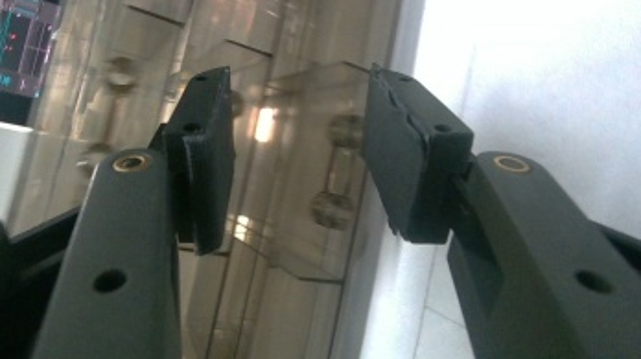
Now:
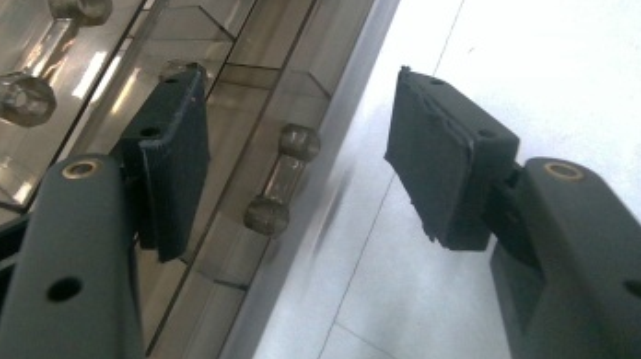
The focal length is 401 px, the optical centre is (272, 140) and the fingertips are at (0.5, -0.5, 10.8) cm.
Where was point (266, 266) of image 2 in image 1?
[358, 259]
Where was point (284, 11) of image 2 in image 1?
[324, 11]
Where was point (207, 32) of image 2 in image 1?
[241, 59]
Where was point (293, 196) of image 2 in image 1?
[353, 185]
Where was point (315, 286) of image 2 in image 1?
[403, 272]
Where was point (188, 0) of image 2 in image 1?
[217, 39]
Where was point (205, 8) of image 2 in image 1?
[233, 39]
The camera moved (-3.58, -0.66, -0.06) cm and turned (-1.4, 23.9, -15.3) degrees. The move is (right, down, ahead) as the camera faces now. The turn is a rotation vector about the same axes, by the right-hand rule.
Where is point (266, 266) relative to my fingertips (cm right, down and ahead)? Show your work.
Match in image 1: (358, 259)
Lens distortion: small
With the camera's turn undone = (358, 259) rotated by (1.4, -23.9, 15.3) degrees = (156, 246)
Parallax in x = 156 - 266 = -110 px
Pixels from centre = 156 - 272 = -116 px
Depth = (focal length · move right - pixels from centre · move ahead) / parallax = (401 · (-3.58) - (-116) · (-0.06)) / (-110) = (-1435.58 - 6.96) / (-110) = -1442.54 / (-110) = 13.1 cm
Right of the camera = (x - centre x) · depth / focal length = (266 - 272) · 13.1 / 401 = -0.2 cm
Down from the camera = (y - centre y) · depth / focal length = (266 - 140) · 13.1 / 401 = 4.1 cm
Offset = (right, down, depth) - fingertips = (-0.2, 4.1, 13.1) - (0.5, -0.5, 10.8) = (-0.7, 4.6, 2.3) cm
Between the fingers? no
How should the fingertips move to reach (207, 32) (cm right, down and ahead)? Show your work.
Match in image 1: (241, 59)
Lens distortion: small
With the camera's turn undone = (241, 59) rotated by (1.4, -23.9, 15.3) degrees = (86, 8)
Parallax in x = 86 - 207 = -121 px
Pixels from centre = 86 - 272 = -186 px
Depth = (focal length · move right - pixels from centre · move ahead) / parallax = (401 · (-3.58) - (-186) · (-0.06)) / (-121) = (-1435.58 - 11.16) / (-121) = -1446.74 / (-121) = 12.0 cm
Right of the camera = (x - centre x) · depth / focal length = (207 - 272) · 12.0 / 401 = -1.9 cm
Down from the camera = (y - centre y) · depth / focal length = (32 - 140) · 12.0 / 401 = -3.2 cm
Offset = (right, down, depth) - fingertips = (-1.9, -3.2, 12.0) - (0.5, -0.5, 10.8) = (-2.4, -2.7, 1.2) cm
Between the fingers? no
